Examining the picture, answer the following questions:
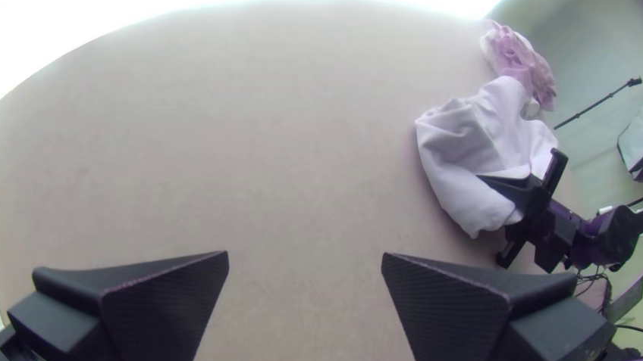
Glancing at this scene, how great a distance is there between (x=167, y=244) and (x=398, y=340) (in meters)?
0.226

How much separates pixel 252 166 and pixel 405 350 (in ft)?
0.762

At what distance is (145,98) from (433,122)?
0.310 meters

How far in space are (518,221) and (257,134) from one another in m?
0.305

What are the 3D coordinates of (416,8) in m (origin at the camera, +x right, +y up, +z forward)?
(0.208, 0.367, 0.444)

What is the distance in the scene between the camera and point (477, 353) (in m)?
0.046

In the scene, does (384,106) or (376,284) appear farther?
(384,106)

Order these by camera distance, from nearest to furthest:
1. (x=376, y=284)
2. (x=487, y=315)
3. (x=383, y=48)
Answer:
(x=487, y=315) → (x=376, y=284) → (x=383, y=48)

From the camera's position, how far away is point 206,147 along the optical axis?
21.2 cm

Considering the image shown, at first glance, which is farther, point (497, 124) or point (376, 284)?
point (497, 124)

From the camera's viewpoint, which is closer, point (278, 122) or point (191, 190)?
point (191, 190)

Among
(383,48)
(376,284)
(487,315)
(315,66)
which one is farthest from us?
(383,48)

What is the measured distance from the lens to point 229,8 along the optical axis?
0.904 feet

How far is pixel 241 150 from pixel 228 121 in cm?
3.2

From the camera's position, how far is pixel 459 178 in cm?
26.6

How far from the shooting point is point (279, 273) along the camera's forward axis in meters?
0.199

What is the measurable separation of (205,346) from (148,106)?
221 millimetres

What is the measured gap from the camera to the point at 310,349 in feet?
0.609

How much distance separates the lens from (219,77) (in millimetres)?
238

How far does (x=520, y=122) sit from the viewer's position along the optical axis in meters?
0.339

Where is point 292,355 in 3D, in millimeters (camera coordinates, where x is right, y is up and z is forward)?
(-22, -143, 179)

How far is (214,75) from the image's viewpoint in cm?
23.7

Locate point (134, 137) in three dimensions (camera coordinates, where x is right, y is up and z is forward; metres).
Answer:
(-0.167, 0.041, 0.190)
